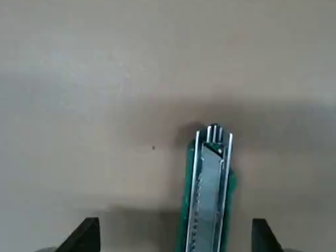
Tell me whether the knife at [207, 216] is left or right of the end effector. right
